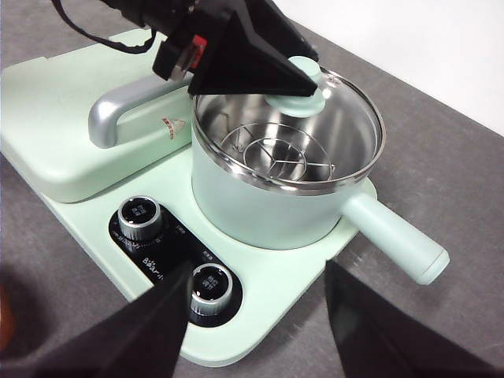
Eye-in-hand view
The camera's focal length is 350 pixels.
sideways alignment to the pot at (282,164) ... 0.02 meters right.
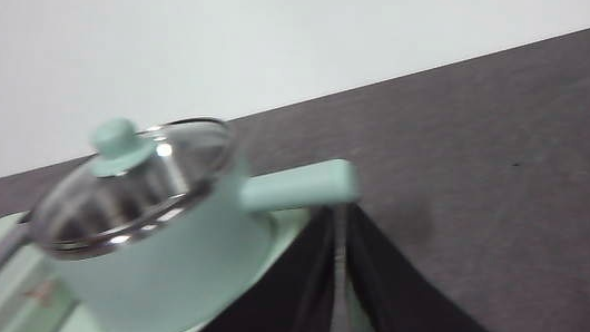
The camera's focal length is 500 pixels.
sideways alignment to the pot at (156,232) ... 0.12 meters left.
